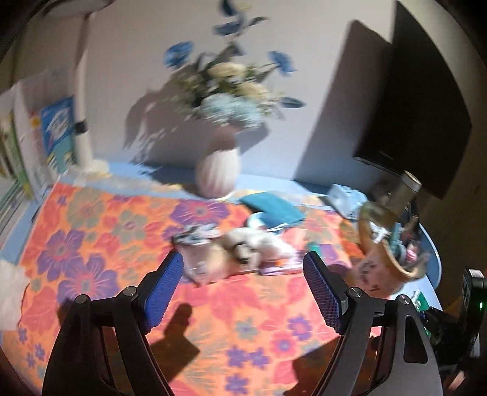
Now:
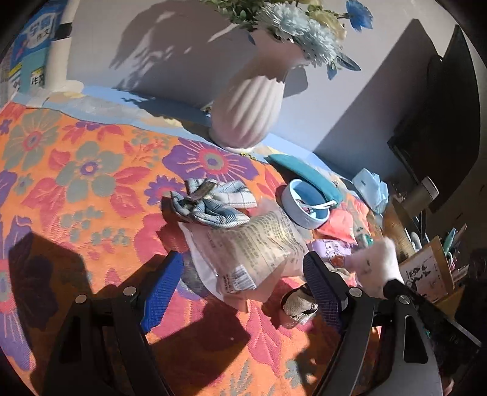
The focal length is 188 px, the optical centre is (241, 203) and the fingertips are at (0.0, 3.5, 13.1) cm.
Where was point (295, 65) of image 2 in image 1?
[237, 134]
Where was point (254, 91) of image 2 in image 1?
[215, 161]
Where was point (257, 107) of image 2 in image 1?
[220, 171]
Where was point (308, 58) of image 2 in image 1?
[242, 129]
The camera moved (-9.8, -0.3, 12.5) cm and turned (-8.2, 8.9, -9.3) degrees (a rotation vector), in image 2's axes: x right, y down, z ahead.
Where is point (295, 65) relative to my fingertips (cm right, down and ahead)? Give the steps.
In image 1: (237, 134)
Lens distortion: too large to triangulate
Depth by eye ≈ 17.8 cm
Right of the camera ≈ 6.6 cm
Down from the camera ≈ -17.1 cm
Offset = (right, down, depth) − fingertips = (6.6, -17.1, 17.8) − (0.0, 3.5, 13.1) = (6.6, -20.6, 4.7) cm
Between the fingers? no
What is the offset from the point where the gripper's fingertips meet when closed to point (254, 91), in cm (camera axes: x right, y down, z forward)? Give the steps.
In image 1: (215, 161)
Lens distortion: large, but it mostly cancels out here
Without the rotation = (215, 161) rotated by (8.2, -8.9, 9.3) degrees = (193, 123)
Parallax in x = 193 − 254 = -61 px
Pixels from centre = 193 − 241 = -48 px
Depth = (focal length × move right − pixels from centre × move ahead) / parallax = (188 × (-9.8) − (-48) × 12.5) / (-61) = (-1842.4 − (-600)) / (-61) = -1242.4 / (-61) = 20.4 cm
Right of the camera ≈ 1.6 cm
Down from the camera ≈ -14.0 cm
Offset = (right, down, depth) − fingertips = (1.6, -14.0, 20.4) − (0.0, 3.5, 13.1) = (1.6, -17.5, 7.3) cm
Between the fingers? no
